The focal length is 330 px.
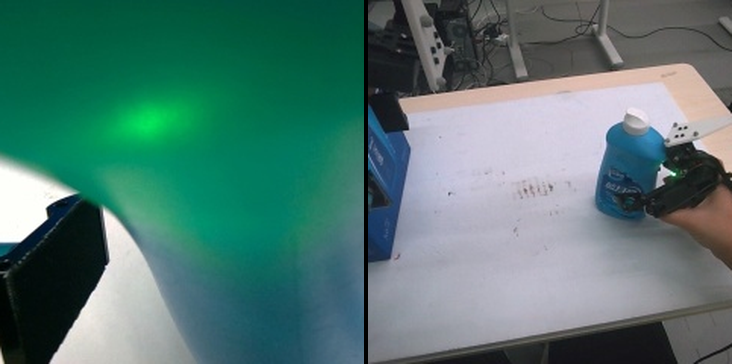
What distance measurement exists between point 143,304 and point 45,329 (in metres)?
0.094

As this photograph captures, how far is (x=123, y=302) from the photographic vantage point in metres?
0.164

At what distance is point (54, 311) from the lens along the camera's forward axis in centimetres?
7.5

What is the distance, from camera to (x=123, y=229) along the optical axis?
7.63 inches

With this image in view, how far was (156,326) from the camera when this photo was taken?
151 mm

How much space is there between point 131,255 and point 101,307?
29 millimetres

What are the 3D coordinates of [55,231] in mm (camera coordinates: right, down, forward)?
(-28, 11, 78)

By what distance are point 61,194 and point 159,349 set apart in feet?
0.414

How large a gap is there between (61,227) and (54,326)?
2.1cm

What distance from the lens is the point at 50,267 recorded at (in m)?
0.075

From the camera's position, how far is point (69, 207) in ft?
0.288

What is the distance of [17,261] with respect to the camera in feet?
0.216

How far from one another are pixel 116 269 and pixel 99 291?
0.013 m

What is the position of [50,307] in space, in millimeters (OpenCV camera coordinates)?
(-28, 27, 74)

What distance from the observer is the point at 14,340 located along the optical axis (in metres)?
0.064

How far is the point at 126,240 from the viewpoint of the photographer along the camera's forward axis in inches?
7.40

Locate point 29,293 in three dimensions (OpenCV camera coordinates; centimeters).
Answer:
(-2.9, 2.2, 6.8)
